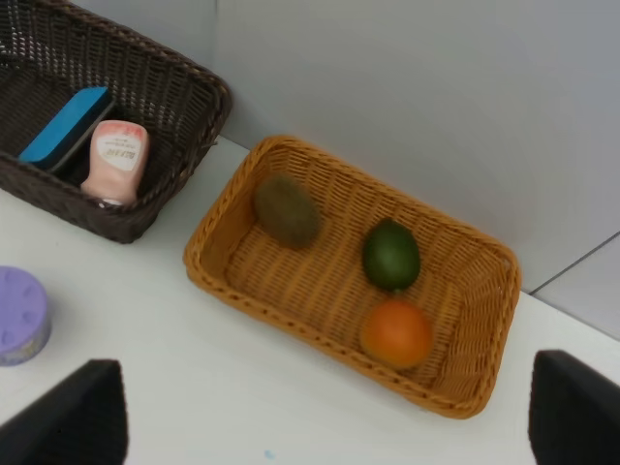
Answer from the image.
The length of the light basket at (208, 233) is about 12 inches.
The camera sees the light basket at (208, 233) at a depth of 21 inches.
